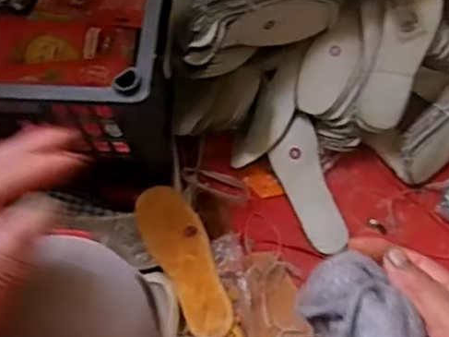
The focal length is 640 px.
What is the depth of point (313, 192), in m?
0.811
